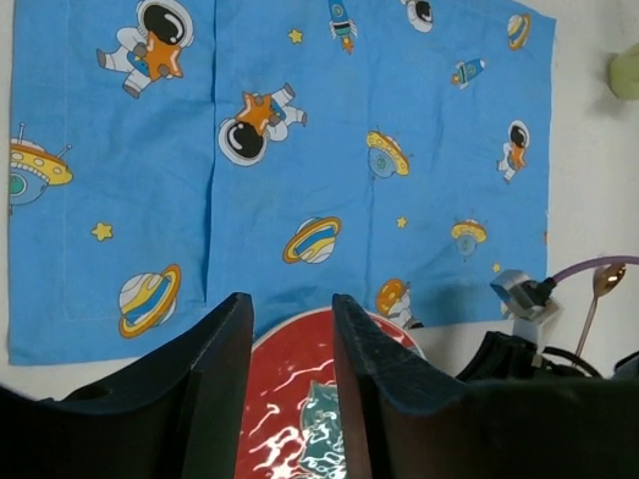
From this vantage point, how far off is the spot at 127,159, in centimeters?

31.3 cm

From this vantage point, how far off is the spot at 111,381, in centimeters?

7.9 cm

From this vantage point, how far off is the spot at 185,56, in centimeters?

33.6 cm

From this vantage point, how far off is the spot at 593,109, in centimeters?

64.4 cm

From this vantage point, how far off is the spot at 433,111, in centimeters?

47.2 cm

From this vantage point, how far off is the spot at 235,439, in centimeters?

13.0 cm

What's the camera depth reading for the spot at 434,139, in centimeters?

47.4 cm

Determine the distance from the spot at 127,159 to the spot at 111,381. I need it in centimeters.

26.3 cm

